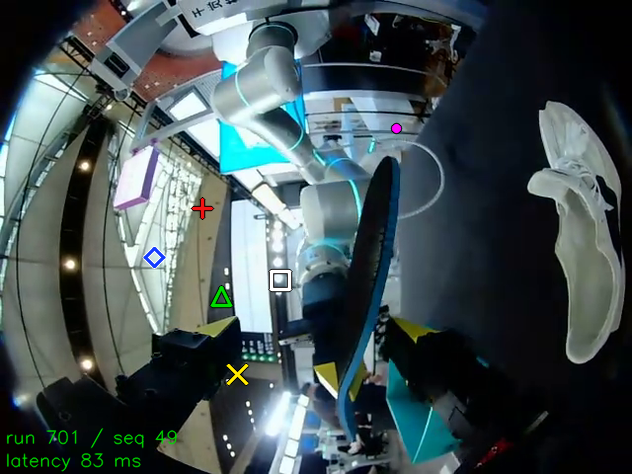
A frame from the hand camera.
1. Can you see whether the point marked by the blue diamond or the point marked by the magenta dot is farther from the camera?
The point marked by the blue diamond.
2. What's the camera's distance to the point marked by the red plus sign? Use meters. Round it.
5.4 meters or so.
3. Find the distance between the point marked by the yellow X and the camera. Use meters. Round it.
Somewhere near 5.7 meters.
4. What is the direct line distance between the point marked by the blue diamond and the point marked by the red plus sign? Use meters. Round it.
2.0 meters
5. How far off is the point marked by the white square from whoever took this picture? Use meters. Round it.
6.4 meters, roughly.
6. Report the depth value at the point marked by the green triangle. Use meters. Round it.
The point marked by the green triangle sits about 5.8 meters away.
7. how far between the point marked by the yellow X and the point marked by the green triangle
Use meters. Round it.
Roughly 2.9 meters in a straight line.
